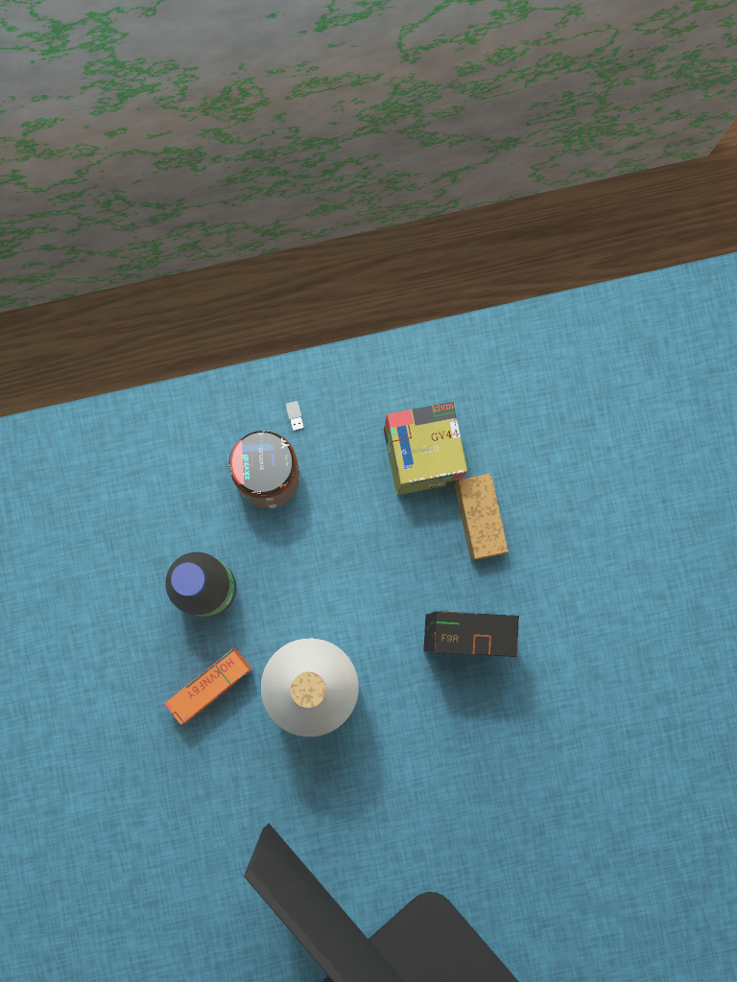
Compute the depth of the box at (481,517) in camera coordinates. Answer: It's 1.65 metres away.
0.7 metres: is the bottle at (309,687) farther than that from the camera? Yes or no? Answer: Yes
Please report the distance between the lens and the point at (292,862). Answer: Depth: 1.52 metres.
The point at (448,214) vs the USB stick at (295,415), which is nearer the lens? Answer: The USB stick at (295,415) is closer to the camera.
